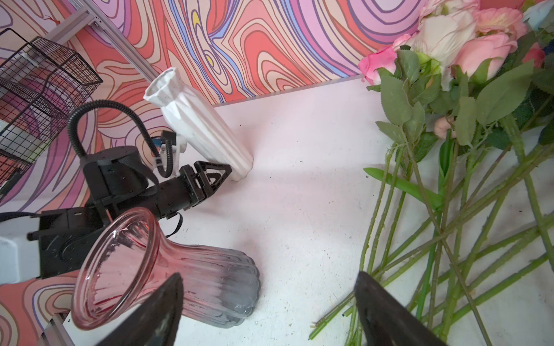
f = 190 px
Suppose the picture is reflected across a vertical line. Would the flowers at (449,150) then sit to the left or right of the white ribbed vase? left
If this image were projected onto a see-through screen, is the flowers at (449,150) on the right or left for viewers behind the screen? left
